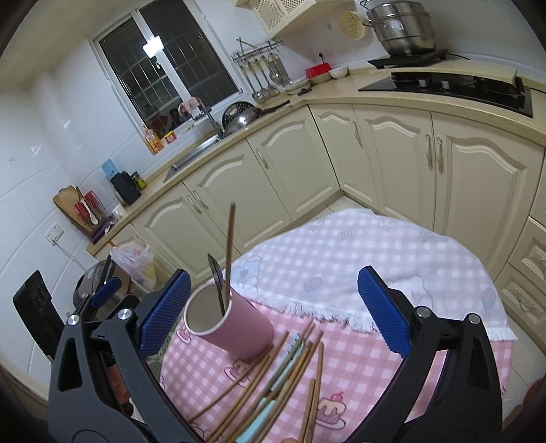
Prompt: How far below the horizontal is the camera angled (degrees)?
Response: 35

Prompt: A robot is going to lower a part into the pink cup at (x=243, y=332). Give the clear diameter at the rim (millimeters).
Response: 75

